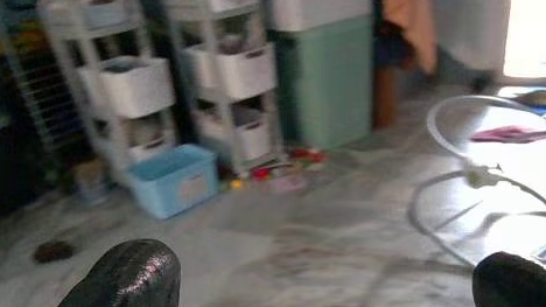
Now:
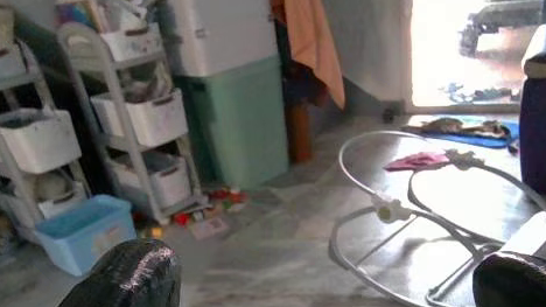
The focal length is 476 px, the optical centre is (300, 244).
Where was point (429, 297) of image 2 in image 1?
hidden
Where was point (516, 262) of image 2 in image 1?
on the gripper
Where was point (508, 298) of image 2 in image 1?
on the gripper
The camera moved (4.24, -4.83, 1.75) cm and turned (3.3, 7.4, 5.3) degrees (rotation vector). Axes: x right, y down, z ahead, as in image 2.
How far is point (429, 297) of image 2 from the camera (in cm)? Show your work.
Same point in image 1: hidden, so can't triangulate
Estimated depth: about 130.2 cm
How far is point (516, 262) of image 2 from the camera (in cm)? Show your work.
Same point in image 1: it moves with the camera, so can't triangulate
Estimated depth: about 9.0 cm
